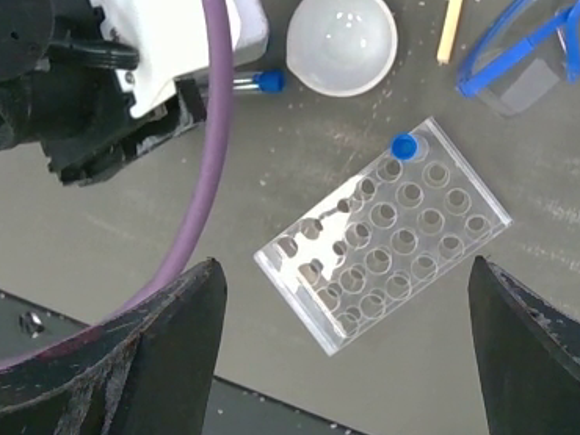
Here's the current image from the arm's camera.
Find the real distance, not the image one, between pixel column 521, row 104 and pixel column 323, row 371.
Approximately 21.0 centimeters.
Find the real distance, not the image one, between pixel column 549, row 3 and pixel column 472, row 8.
Approximately 4.5 centimeters.
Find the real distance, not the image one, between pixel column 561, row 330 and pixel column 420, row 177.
Approximately 28.1 centimeters.
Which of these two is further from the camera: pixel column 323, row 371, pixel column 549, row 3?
Pixel column 323, row 371.
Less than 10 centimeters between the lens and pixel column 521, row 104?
No.
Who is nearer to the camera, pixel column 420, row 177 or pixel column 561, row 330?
Pixel column 561, row 330.
